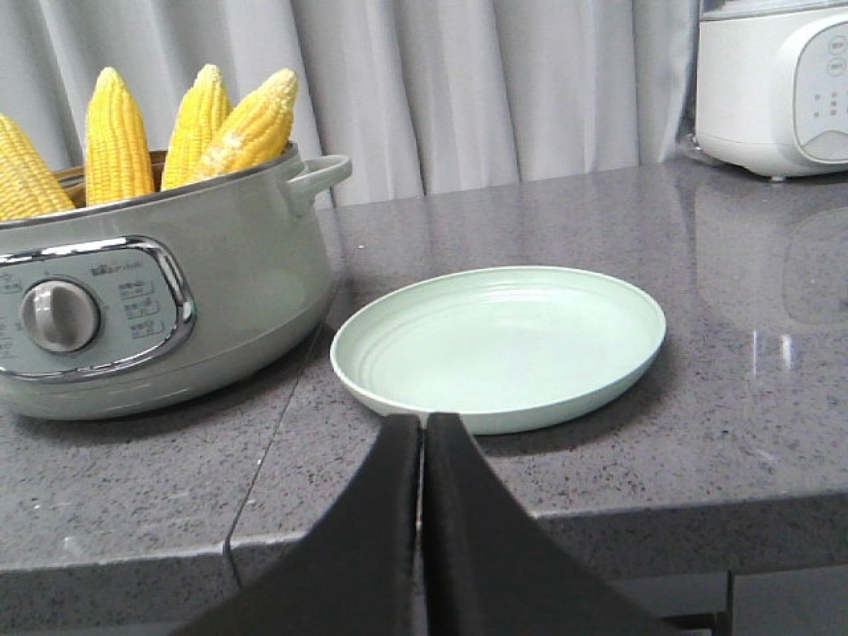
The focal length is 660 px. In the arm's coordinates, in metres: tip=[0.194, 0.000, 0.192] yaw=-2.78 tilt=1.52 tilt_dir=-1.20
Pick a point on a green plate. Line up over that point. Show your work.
Green plate: pixel (504, 338)
Spot straight below the gripper: below the picture
Gap right in the picture ~ 0.043 m
Gap up in the picture ~ 0.282 m
Picture right, in the arm's axes = (cos(yaw), sin(yaw)) = (cos(-2.78), sin(-2.78)) = (-0.935, -0.354)
Picture up, in the arm's axes = (-sin(yaw), cos(yaw)) = (0.354, -0.935)
Move = gap right * picture right + gap up * picture up = 0.043 * (-0.935, -0.354) + 0.282 * (0.354, -0.935) = (0.060, -0.279) m
Goal = tip + move = (0.194, 0.000) + (0.060, -0.279) = (0.254, -0.279) m
Distance to move = sqrt(0.060**2 + (-0.279)**2) = 0.285 m
Already lined up (within 0.02 m)? 0.285 >= 0.02, so no
